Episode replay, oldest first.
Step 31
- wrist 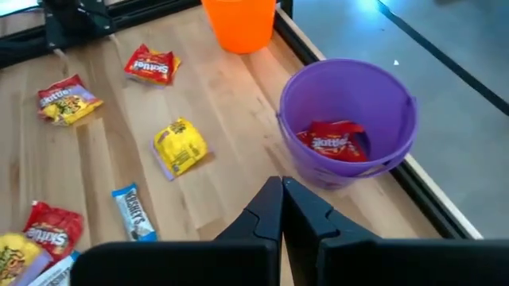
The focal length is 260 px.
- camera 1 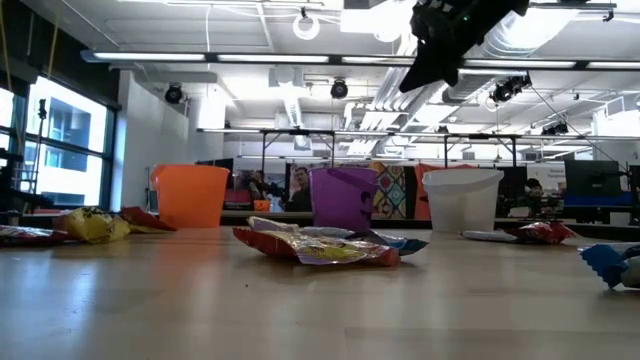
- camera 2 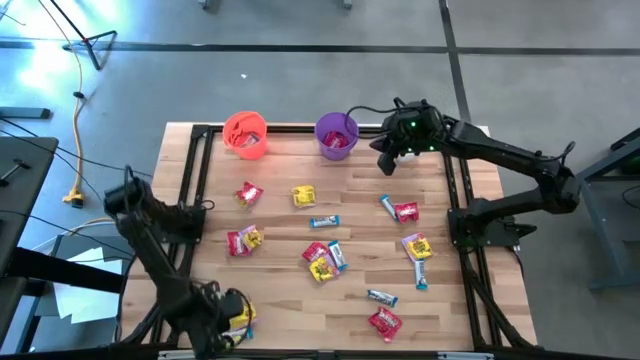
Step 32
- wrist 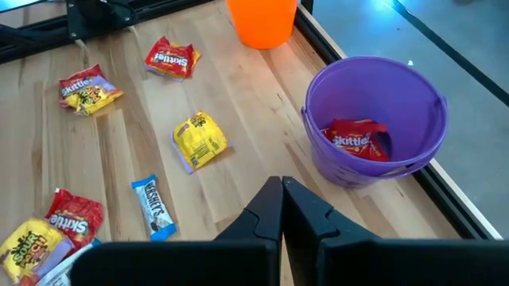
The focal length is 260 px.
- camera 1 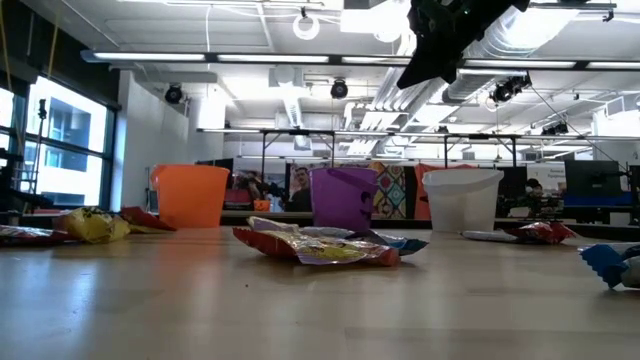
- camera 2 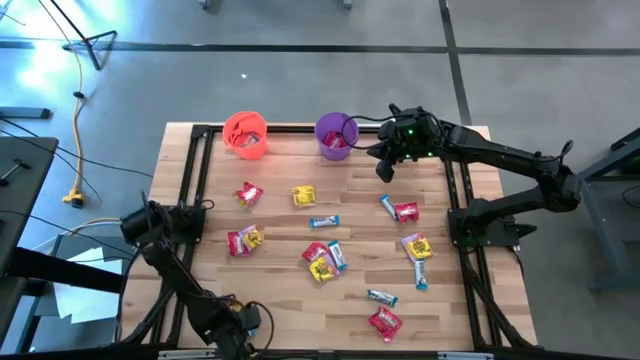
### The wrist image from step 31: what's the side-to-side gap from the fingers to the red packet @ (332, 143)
90 millimeters right, roughly.

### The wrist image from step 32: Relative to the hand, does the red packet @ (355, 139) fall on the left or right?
Going by the photo, right.

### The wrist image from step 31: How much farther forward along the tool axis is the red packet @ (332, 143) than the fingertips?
About 239 millimeters along the axis.

